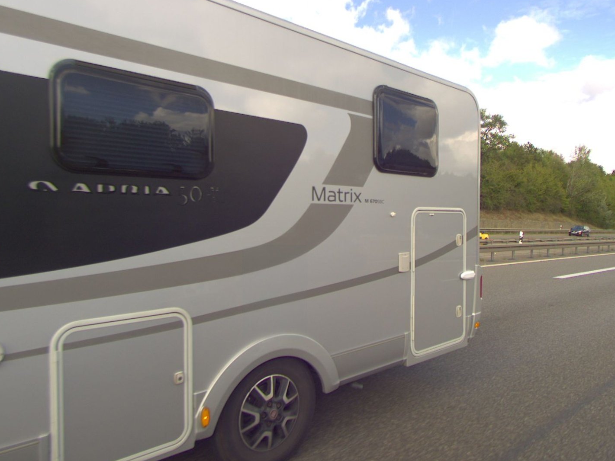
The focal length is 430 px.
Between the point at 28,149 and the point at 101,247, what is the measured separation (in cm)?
49

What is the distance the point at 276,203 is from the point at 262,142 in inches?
14.2

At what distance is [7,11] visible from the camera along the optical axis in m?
1.76

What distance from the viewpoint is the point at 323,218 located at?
2.81 meters

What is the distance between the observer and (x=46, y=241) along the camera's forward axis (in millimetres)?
1886

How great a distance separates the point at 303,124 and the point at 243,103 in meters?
0.42

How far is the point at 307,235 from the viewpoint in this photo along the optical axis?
2.76 m

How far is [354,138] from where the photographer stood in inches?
116

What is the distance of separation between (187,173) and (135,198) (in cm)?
28

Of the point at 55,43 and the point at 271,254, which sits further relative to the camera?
the point at 271,254

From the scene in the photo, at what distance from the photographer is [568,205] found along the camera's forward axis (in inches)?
2842

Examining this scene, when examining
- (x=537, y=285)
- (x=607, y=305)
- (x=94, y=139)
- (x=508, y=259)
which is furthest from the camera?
(x=508, y=259)

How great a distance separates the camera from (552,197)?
67485mm

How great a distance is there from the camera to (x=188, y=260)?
218cm

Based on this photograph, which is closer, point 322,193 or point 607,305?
point 322,193

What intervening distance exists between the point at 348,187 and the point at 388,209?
41 cm

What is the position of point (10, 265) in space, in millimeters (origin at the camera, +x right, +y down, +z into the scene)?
(-1251, 140, 1861)

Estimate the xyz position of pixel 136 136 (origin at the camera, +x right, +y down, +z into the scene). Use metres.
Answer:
(-0.82, -0.44, 2.08)

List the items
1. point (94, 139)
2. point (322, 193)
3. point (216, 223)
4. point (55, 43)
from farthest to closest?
point (322, 193) → point (216, 223) → point (94, 139) → point (55, 43)

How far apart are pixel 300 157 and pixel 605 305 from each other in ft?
25.7

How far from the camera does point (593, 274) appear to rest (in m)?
13.0

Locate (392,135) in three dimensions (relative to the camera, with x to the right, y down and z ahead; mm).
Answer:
(637, -685, 3194)
